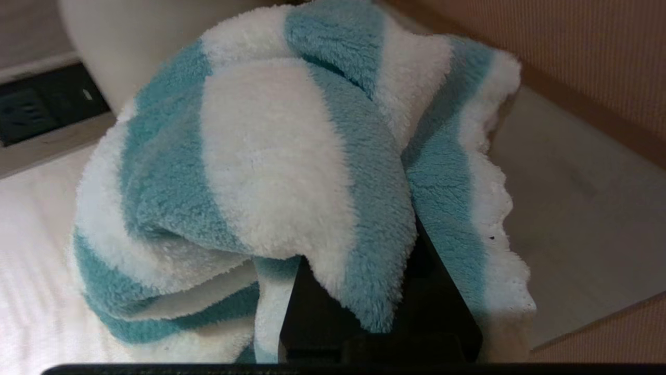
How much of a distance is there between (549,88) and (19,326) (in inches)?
12.95

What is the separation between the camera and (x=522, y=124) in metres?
0.140

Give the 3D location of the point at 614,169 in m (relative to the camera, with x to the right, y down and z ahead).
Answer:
(0.102, -0.008, 0.120)

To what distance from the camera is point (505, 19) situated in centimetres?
14.3

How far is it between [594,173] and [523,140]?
1.14 inches

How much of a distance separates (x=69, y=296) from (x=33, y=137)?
0.184 m

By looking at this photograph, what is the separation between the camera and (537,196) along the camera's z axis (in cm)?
15.2

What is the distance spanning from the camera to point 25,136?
31.6 centimetres

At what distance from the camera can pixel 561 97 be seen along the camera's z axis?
0.130 metres

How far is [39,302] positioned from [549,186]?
0.314 m

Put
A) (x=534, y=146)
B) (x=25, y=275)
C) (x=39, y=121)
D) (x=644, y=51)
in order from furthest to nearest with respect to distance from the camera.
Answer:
(x=39, y=121), (x=25, y=275), (x=534, y=146), (x=644, y=51)

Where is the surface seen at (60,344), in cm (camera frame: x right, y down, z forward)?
(-17.3, 9.8, 21.0)

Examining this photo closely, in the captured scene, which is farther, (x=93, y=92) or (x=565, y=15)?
(x=93, y=92)

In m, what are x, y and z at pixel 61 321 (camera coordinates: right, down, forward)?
(-0.179, 0.087, 0.218)

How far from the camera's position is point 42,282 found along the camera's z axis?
0.233 meters

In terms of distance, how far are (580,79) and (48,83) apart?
16.55 inches

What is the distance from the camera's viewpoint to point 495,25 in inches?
5.81

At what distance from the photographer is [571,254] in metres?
0.153

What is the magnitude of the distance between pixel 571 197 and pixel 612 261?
0.105ft

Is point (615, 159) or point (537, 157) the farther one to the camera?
point (537, 157)

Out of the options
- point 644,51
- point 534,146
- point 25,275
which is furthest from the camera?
point 25,275

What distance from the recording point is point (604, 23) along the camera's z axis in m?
0.117
